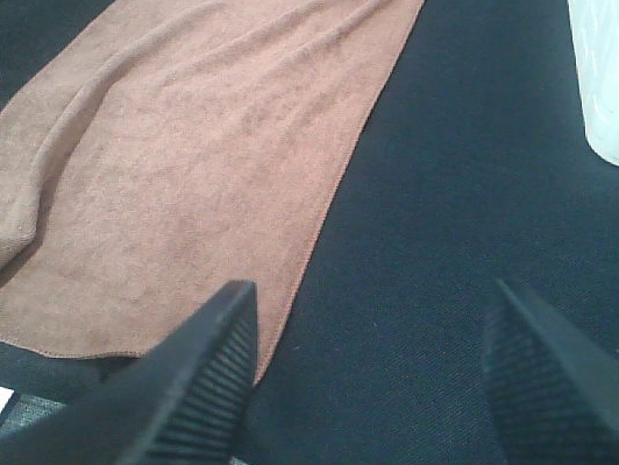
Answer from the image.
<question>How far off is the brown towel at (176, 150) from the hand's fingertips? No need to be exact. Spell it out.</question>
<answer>Forty centimetres.</answer>
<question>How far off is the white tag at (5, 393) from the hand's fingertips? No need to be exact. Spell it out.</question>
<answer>Thirty-five centimetres.</answer>
